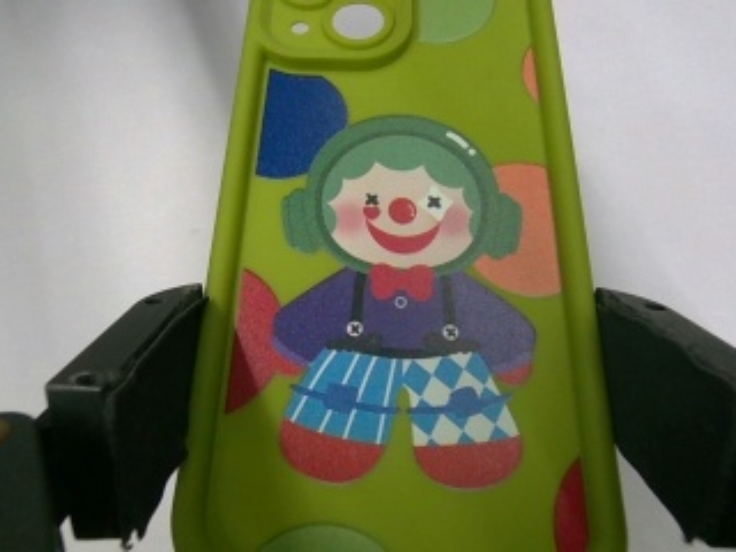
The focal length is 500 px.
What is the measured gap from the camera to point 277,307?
0.272 feet

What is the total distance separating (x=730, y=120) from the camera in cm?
20.2

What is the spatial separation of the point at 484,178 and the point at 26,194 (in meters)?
0.179

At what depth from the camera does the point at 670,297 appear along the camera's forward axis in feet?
0.569

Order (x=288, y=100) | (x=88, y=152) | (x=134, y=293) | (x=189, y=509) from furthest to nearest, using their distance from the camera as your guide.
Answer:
(x=88, y=152), (x=134, y=293), (x=288, y=100), (x=189, y=509)

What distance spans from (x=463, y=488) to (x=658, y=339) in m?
0.035

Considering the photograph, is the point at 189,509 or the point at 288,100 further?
the point at 288,100

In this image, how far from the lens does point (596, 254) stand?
179 millimetres

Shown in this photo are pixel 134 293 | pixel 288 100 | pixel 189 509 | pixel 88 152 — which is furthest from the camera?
pixel 88 152

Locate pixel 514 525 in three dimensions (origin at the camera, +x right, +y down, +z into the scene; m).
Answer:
(0.021, 0.035, 0.071)

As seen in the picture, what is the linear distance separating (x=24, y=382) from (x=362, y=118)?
5.64 inches

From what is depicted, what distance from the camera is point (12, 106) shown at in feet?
0.660

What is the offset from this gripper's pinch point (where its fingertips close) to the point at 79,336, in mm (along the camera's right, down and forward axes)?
(-102, 12, 51)

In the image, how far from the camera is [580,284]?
0.085 metres

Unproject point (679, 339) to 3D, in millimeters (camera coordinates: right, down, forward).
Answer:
(42, 9, 69)

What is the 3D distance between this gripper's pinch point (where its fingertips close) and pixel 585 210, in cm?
11.0

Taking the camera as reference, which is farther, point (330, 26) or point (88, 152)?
point (88, 152)

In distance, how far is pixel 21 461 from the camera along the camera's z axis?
50 millimetres

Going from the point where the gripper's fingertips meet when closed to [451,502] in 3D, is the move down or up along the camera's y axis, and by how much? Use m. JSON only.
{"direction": "down", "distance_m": 0.024}

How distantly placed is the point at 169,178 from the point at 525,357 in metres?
0.157

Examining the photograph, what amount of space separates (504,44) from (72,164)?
16.8 cm

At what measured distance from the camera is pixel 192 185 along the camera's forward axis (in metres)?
0.188

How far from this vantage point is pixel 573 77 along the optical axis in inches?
8.26

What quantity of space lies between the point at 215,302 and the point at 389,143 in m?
0.044

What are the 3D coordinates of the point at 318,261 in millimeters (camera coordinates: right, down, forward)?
(-9, -3, 86)

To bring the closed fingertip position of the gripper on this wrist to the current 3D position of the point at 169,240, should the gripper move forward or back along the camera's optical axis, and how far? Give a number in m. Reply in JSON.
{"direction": "forward", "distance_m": 0.066}

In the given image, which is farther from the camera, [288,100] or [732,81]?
[732,81]
